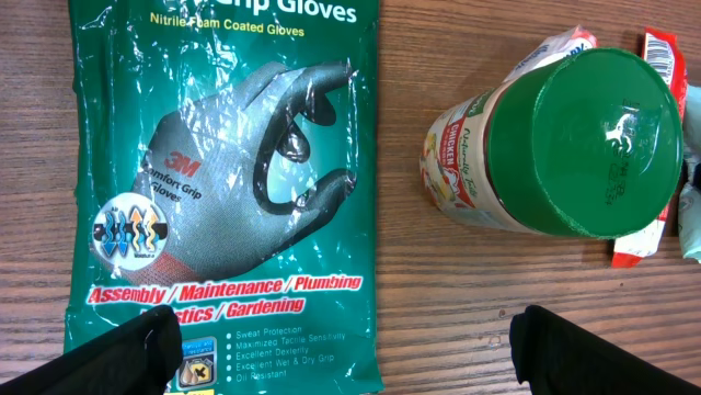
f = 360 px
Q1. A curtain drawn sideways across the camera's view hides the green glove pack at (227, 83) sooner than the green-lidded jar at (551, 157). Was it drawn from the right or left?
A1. left

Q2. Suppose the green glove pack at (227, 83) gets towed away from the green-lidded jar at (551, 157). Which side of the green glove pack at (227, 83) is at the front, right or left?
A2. left

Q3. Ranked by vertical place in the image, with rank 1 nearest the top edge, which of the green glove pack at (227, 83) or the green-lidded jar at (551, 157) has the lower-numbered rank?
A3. the green glove pack

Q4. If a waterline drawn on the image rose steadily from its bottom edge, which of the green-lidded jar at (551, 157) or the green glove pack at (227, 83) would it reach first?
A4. the green-lidded jar

